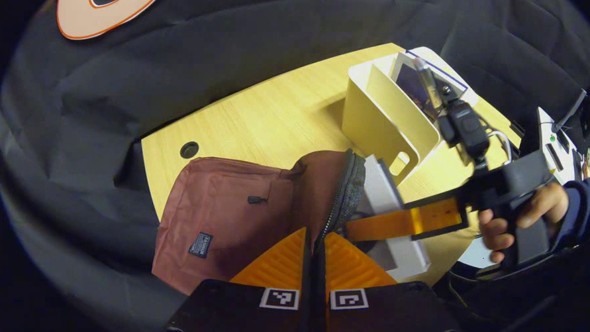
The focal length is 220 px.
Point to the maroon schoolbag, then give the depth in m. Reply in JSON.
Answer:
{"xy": [224, 213], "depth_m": 0.355}

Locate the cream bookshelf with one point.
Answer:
(383,110)

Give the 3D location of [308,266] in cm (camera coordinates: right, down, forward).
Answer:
(0.6, 5.8, 9.7)

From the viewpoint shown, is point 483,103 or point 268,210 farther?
point 483,103

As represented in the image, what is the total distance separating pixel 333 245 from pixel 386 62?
0.509 m

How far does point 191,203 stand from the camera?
352 millimetres

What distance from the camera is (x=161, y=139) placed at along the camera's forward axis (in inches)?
21.20

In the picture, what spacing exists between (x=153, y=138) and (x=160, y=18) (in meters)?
0.395

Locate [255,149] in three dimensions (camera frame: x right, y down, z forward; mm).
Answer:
(-99, -46, 529)

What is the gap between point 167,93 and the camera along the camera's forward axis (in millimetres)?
457

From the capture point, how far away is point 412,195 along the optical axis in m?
0.452

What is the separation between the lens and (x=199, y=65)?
43.6 cm

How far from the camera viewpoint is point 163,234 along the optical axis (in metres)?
0.306

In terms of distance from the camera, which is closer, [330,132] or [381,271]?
[381,271]

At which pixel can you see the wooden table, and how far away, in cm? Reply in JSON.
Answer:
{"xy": [277, 117], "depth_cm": 58.0}

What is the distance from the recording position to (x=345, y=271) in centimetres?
9.0

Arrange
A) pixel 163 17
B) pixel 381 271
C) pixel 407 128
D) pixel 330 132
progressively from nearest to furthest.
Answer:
pixel 381 271 → pixel 163 17 → pixel 407 128 → pixel 330 132

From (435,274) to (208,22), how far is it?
0.820 meters

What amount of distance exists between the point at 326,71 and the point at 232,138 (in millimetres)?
425

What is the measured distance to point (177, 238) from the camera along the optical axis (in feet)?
1.026
